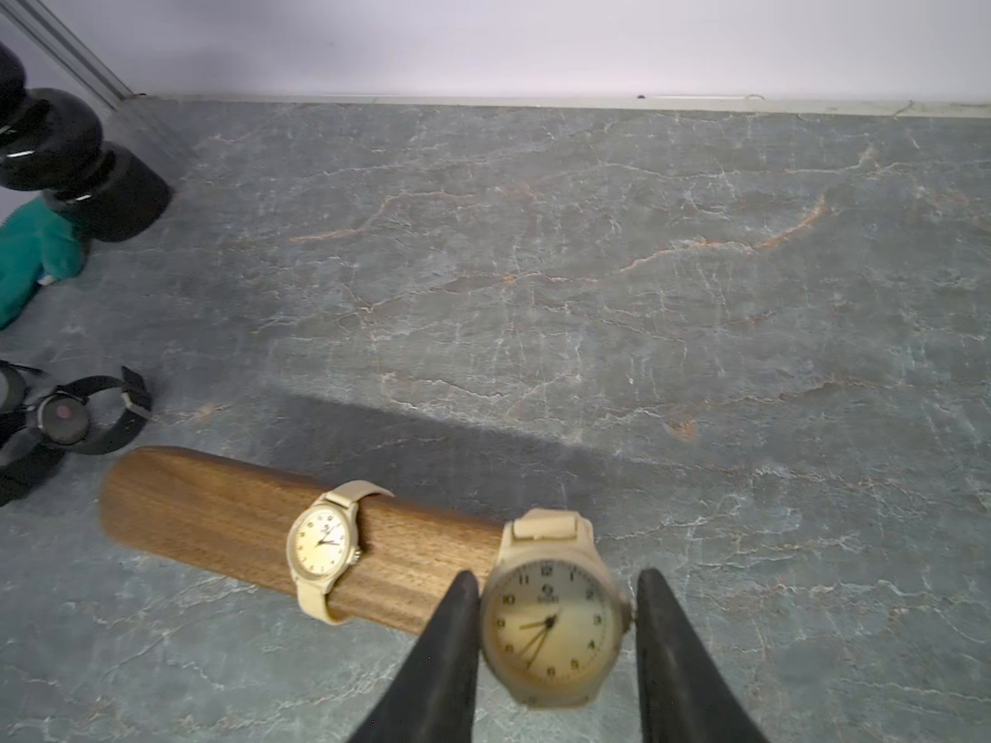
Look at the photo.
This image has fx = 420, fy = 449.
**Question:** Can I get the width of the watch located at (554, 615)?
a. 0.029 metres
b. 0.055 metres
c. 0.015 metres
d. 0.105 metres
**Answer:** a

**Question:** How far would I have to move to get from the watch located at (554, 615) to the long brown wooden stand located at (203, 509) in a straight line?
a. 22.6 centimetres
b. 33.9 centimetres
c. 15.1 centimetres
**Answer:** a

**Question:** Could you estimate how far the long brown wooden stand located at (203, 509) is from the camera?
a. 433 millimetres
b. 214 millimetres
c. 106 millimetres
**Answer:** b

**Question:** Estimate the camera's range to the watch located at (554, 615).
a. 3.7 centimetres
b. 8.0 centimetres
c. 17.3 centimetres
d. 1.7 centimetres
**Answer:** b

